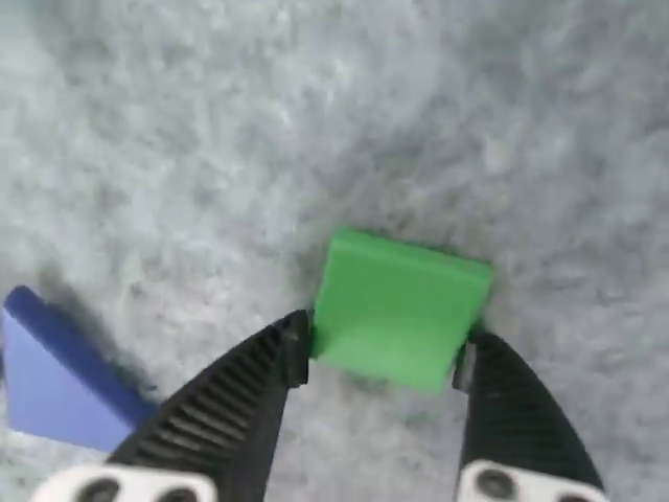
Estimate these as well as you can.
Tell me how far into the scene pixel (59, 58) sits, measured from the camera.
[A] 9.2 cm
[B] 14.7 cm
A
How far is pixel (113, 52) from me, looking through this camera?
[A] 19.7 cm
[B] 4.2 cm
[C] 9.1 cm
C
Give me the depth of the green square near (402, 303).
[A] 10.9 cm
[B] 17.6 cm
A
Give the depth of the purple triangle near (52, 378) relative to the camera.
[A] 19.1 cm
[B] 29.7 cm
[C] 12.2 cm
[D] 7.9 cm
C
Is pixel (620, 32) nearer the camera than pixel (606, 287) is?
[A] Yes
[B] No
A
Under 7 cm from the camera, pixel (92, 169)?
[A] No
[B] Yes
A
Tell me how far it is between pixel (620, 32) and the purple triangle near (52, 378).
[A] 27.0 cm
[B] 4.4 cm
[C] 8.0 cm
[D] 14.7 cm
D
What's the distance between the green square near (402, 303) and pixel (113, 52)?
[A] 7.9 cm
[B] 5.2 cm
[C] 3.4 cm
A
